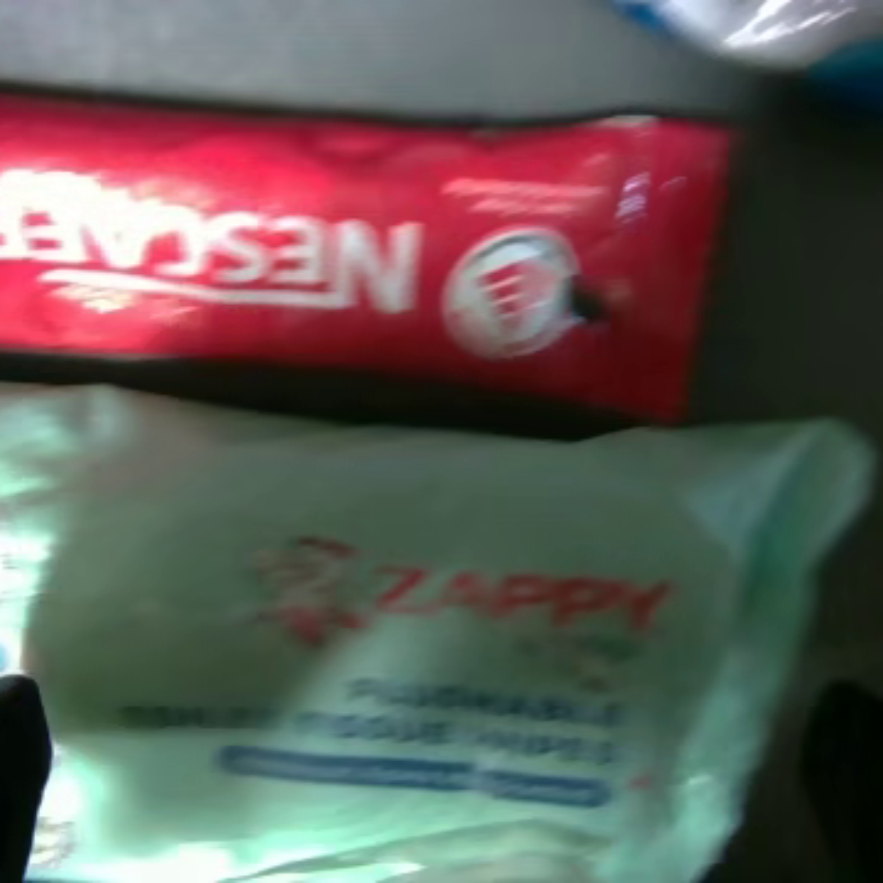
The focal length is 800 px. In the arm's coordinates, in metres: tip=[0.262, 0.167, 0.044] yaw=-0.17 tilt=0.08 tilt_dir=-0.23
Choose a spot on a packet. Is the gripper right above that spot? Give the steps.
Packet: pixel (405, 648)
Spot straight below the gripper: (411, 718)
Gap right in the picture ≈ -0.001 m
Gap up in the picture ≈ 0.009 m
Picture right, in the arm's axes = (cos(yaw), sin(yaw)) = (cos(-0.17), sin(-0.17)) = (0.986, -0.169)
Picture up, in the arm's axes = (-sin(yaw), cos(yaw)) = (0.169, 0.986)
Move = gap right · picture right + gap up · picture up = -0.001 · (0.986, -0.169) + 0.009 · (0.169, 0.986) = (0.001, 0.009) m
Target = tip + move = (0.262, 0.167) + (0.001, 0.009) = (0.263, 0.176) m
Distance to move = √(0.001² + 0.009²) = 0.009 m
Lined up (within 0.02 m)? 0.009 < 0.02, so yes
